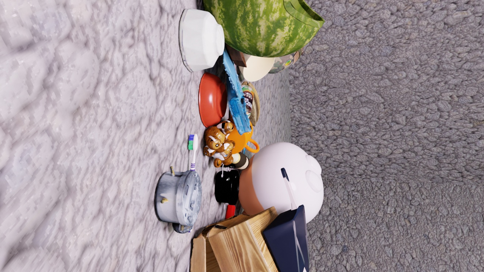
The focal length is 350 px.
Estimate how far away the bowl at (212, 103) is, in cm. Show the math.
Edges: (207, 72), (207, 127)
Actual size parallel to the image plane: about 12.2 cm
Apparent size = 127 - 72 = 55 px
Distance = focal length * actual size / apparent size = 350 * 12.2 / 55 = 77.6 cm
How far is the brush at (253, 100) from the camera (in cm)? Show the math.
Edges: (246, 81), (254, 126)
Actual size parallel to the image plane: about 14.5 cm
Apparent size = sqrt((254 - 246)^2 + (126 - 81)^2) = 46 px
Distance = focal length * actual size / apparent size = 350 * 14.5 / 46 = 110.3 cm
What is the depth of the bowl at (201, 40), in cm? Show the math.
Edges: (196, 9), (196, 71)
Actual size parallel to the image plane: about 11.6 cm
Apparent size = 71 - 9 = 62 px
Distance = focal length * actual size / apparent size = 350 * 11.6 / 62 = 65.5 cm
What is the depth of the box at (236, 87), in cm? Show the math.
Edges: (224, 49), (243, 133)
Actual size parallel to the image plane: about 20.1 cm
Apparent size = sqrt((243 - 224)^2 + (133 - 49)^2) = 86 px
Distance = focal length * actual size / apparent size = 350 * 20.1 / 86 = 81.8 cm
